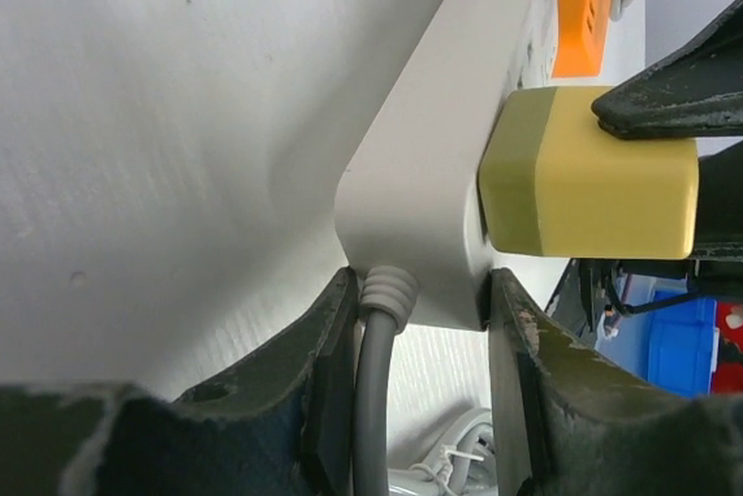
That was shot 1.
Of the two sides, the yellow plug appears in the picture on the right.
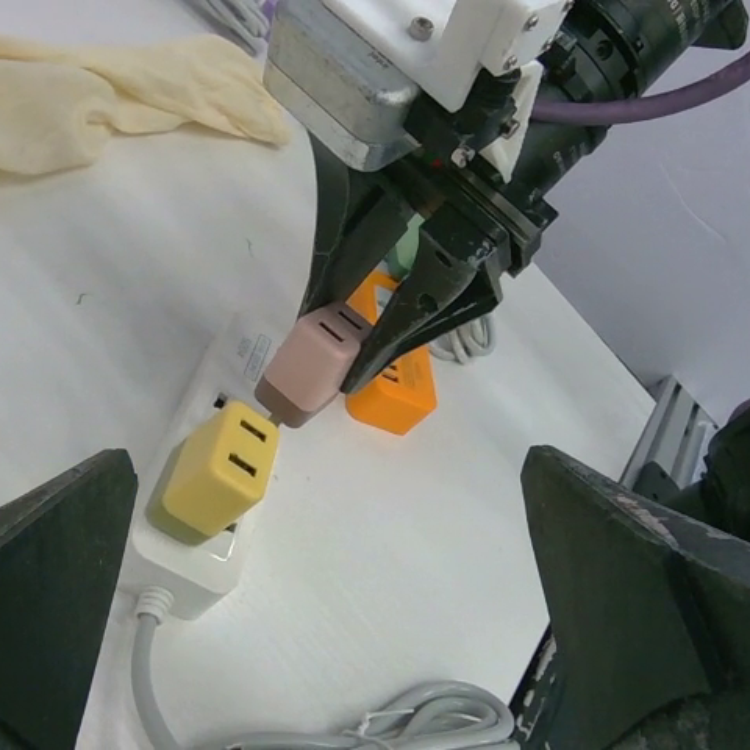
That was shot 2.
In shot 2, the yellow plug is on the left.
